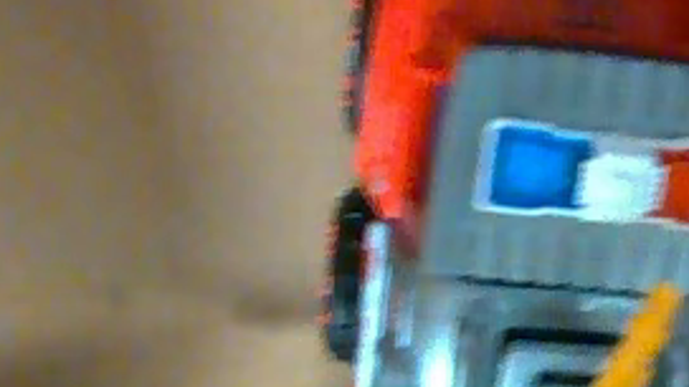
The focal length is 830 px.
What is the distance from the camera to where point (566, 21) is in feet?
0.371

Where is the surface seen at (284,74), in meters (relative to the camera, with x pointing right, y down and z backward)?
(-0.011, -0.023, -0.160)

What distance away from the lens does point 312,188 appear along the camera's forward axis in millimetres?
167

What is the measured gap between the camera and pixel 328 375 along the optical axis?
0.589 feet

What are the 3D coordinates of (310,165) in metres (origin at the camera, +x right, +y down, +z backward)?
(-0.007, -0.005, -0.165)

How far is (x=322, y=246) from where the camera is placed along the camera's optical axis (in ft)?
0.559

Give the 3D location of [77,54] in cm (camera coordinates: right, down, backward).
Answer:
(-5.1, -2.7, -16.1)

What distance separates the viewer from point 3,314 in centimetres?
17.8

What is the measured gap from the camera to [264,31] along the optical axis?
158mm

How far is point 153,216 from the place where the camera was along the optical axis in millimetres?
170

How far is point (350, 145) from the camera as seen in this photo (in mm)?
164

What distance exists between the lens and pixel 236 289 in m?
0.175
